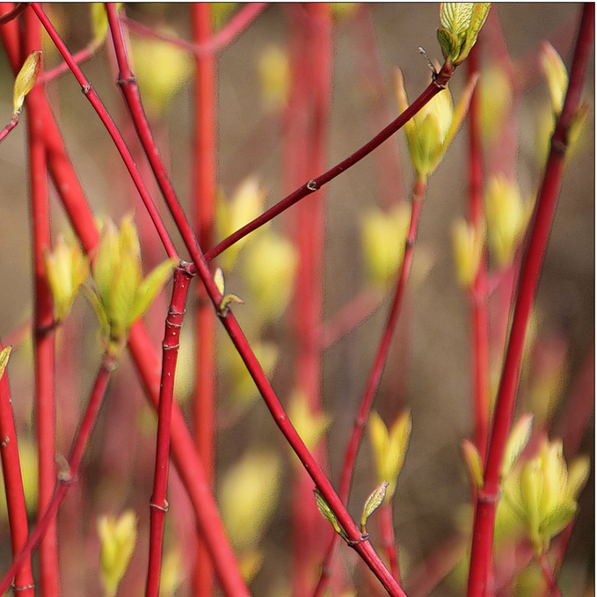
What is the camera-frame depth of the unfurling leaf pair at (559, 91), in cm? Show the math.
Edges: (545, 42), (573, 156)
True span across the view ≈ 2.7 cm
Span in the image = sqrt((573 - 545)^2 + (156 - 42)^2) = 117 px
Focal length ≈ 5790 px
Depth = focal length * true span / span in the image = 5790 * 2.7 / 117 = 133.6 cm
